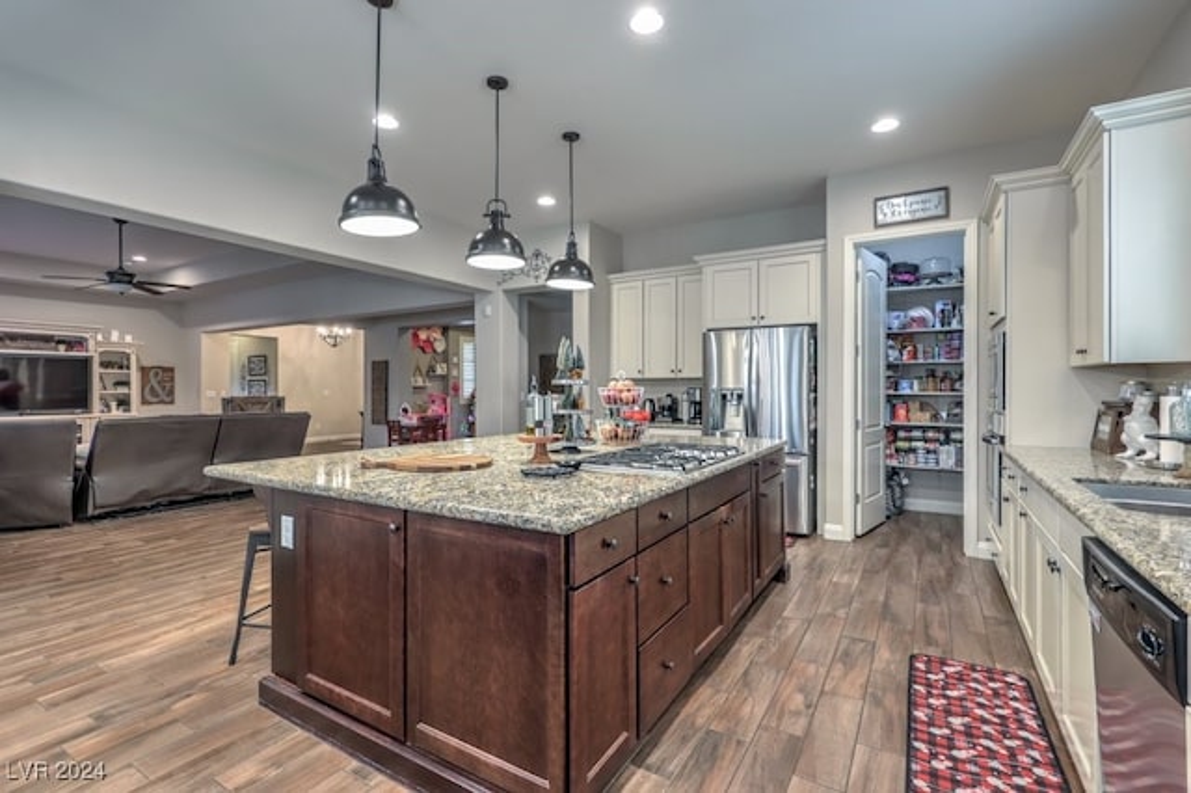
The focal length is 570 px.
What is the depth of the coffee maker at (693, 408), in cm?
569.9
